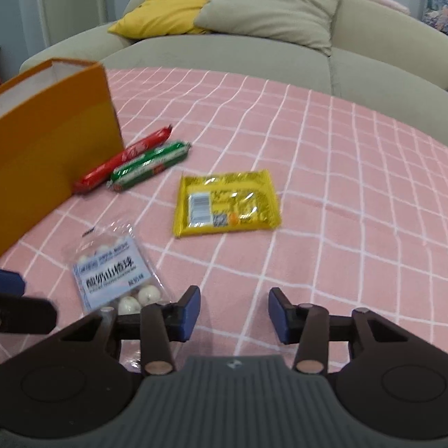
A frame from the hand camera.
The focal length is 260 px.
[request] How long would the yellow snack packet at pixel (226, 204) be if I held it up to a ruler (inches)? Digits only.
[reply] 3.4
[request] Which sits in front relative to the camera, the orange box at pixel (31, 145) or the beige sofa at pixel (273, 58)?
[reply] orange box
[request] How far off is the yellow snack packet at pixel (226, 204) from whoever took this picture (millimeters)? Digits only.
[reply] 207
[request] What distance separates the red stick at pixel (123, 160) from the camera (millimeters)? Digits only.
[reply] 228
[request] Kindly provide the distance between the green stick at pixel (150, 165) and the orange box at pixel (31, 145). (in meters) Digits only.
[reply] 0.117
